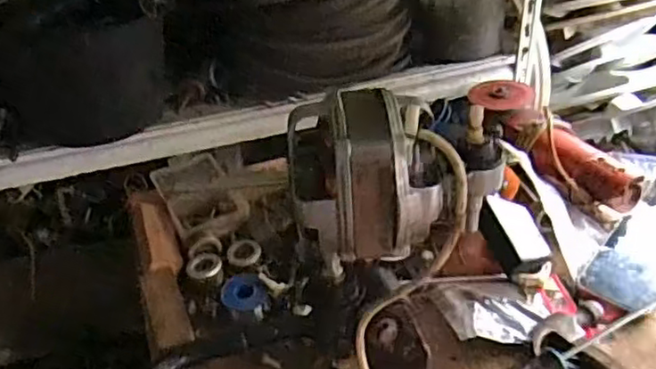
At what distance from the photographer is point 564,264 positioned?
2.482 ft

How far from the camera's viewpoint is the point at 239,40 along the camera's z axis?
3.267ft

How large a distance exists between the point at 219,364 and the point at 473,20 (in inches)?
23.99

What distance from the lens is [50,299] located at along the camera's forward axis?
39.16 inches

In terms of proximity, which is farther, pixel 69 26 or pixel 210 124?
pixel 210 124

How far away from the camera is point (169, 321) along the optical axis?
27.28 inches

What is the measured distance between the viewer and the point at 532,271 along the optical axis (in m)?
0.753

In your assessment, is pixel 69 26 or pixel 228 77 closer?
pixel 69 26

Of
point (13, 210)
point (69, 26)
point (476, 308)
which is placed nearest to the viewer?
point (476, 308)

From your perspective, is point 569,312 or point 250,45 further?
point 250,45

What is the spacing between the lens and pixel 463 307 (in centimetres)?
69.1

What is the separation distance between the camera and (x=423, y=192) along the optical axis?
1.084ft

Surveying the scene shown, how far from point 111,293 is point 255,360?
415 mm

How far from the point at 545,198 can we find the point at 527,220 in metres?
0.062

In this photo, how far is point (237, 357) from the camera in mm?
698

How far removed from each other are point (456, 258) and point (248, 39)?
0.470 meters

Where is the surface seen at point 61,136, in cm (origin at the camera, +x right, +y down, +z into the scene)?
(-36.4, -6.5, 86.9)

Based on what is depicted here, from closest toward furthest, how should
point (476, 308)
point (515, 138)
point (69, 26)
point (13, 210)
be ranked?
point (476, 308), point (69, 26), point (515, 138), point (13, 210)

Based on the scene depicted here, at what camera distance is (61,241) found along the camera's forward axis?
100.7 centimetres

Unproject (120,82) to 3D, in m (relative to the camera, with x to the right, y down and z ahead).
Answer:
(-0.271, -0.134, 0.831)

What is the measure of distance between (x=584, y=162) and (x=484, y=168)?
1.766 feet

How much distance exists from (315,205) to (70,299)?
79.3 centimetres

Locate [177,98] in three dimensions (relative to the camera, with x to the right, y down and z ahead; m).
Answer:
(-0.221, -0.126, 0.935)
